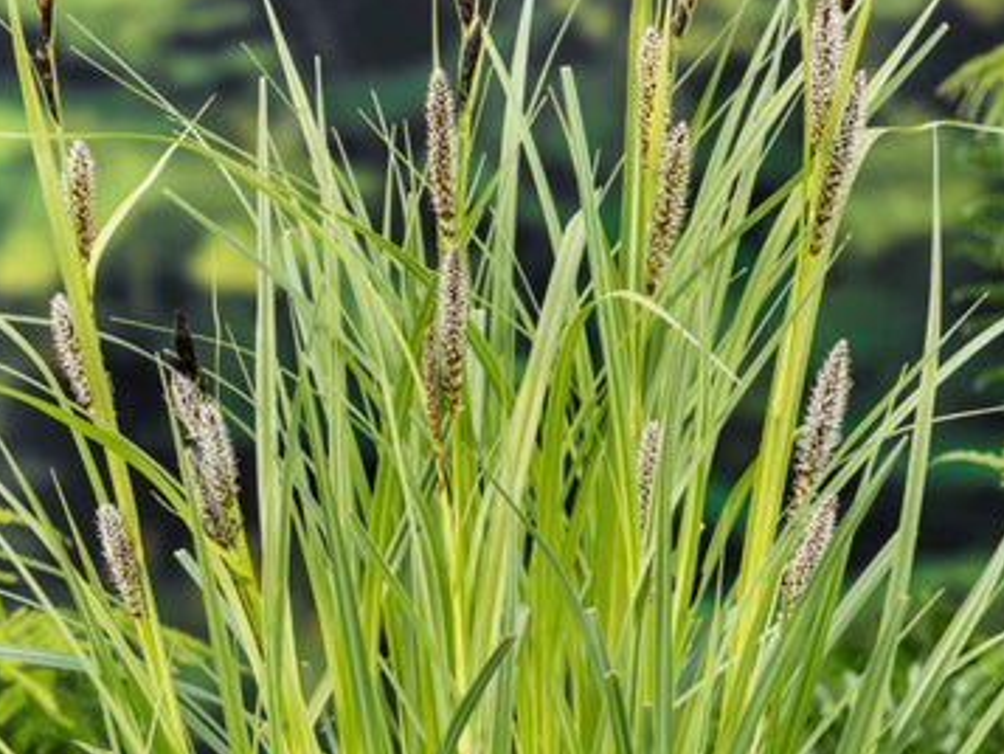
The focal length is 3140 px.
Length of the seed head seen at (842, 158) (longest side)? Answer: 3.7cm.
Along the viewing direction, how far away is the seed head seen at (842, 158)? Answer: 61.9cm.
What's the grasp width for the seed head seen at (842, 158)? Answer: 0.6cm.
